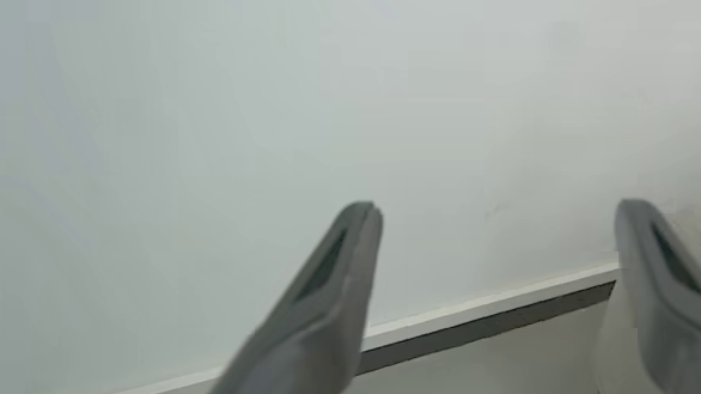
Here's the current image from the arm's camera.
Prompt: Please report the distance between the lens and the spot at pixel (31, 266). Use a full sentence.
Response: By my estimate, the spot at pixel (31, 266) is 57.3 cm from the camera.

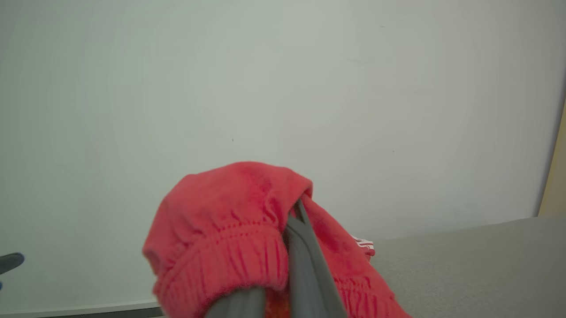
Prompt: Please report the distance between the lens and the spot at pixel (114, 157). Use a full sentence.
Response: By my estimate, the spot at pixel (114, 157) is 60.0 cm from the camera.

